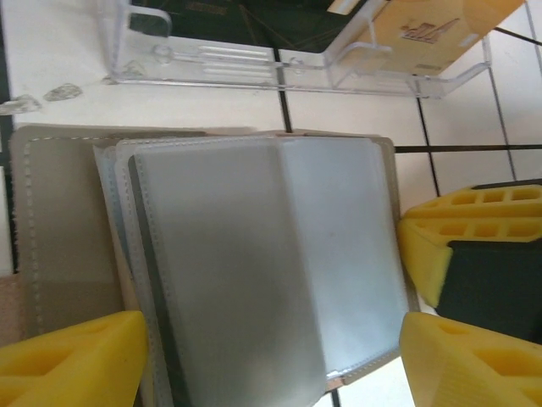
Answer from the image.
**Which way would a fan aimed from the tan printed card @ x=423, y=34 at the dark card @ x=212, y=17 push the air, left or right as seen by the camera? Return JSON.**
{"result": "left"}

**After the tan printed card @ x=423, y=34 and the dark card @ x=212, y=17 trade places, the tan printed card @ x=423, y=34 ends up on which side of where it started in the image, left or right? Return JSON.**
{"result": "left"}

